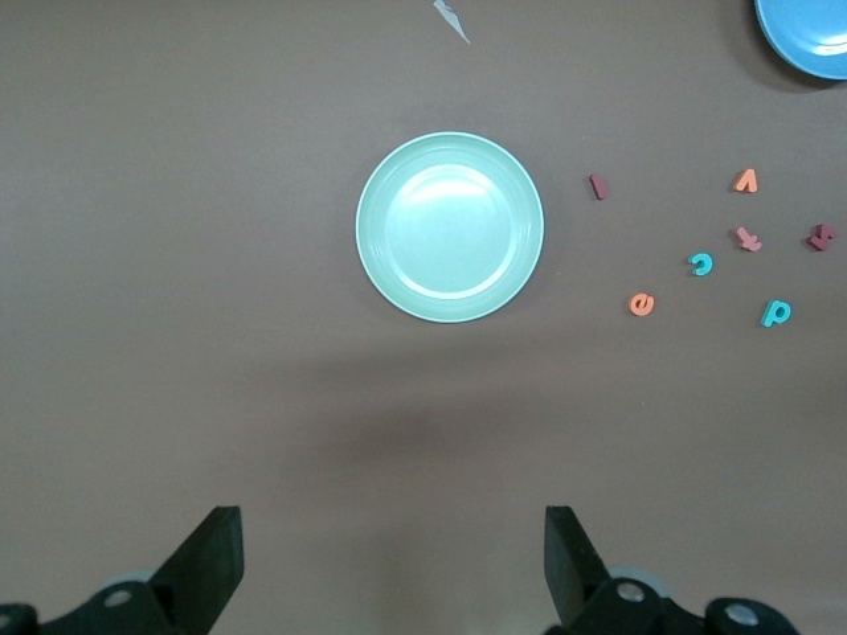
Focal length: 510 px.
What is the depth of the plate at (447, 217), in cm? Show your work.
Physical span ≈ 19.7 cm
Edge pixels: (449, 132), (449, 322)
Span in the image = 322 − 132 = 190 px
Depth = focal length × physical span ÷ span in the image = 510 × 19.7 ÷ 190 = 52.9 cm
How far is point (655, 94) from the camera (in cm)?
54.1
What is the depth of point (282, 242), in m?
0.561
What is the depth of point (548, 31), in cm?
52.9
